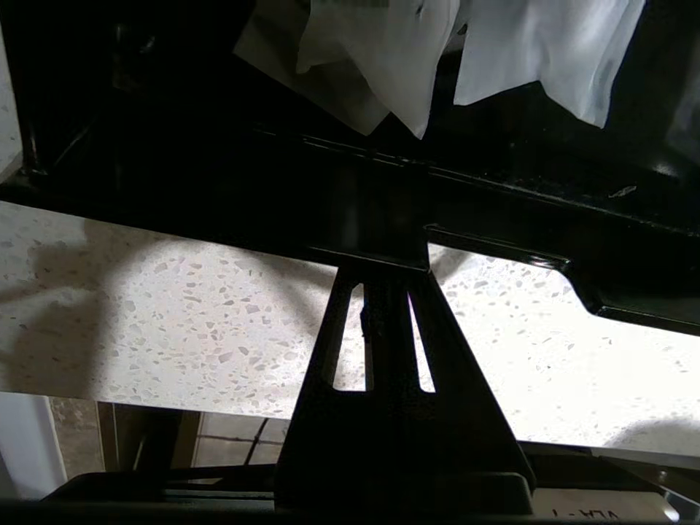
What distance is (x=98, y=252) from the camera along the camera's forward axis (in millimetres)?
158

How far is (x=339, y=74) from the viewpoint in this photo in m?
0.114

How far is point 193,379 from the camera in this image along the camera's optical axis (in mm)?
206

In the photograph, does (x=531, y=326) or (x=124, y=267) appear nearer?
(x=124, y=267)

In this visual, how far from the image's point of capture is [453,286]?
0.587ft

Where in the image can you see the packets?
(385, 58)

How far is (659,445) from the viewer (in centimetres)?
26.7

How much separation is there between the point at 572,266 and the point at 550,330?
0.085 meters

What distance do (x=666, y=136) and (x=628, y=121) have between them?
0.045 ft

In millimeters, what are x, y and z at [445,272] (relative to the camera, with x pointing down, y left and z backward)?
(4, -34, -174)

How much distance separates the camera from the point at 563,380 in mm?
222

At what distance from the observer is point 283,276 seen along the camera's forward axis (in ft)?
0.560

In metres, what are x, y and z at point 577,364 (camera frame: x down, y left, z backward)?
(0.046, -0.102, -0.215)

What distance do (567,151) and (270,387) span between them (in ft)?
0.500

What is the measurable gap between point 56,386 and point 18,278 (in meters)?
0.064

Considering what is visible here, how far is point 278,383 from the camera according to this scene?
211 mm

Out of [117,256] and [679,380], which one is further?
[679,380]

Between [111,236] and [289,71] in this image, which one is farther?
[111,236]
